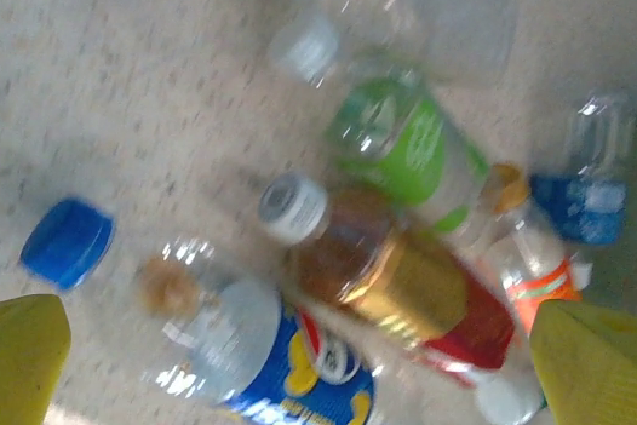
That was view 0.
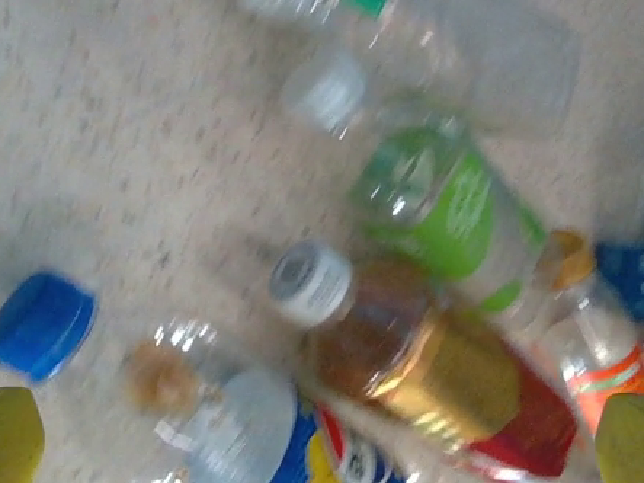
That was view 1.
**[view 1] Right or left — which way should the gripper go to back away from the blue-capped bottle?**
right

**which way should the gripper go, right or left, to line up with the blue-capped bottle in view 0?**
left

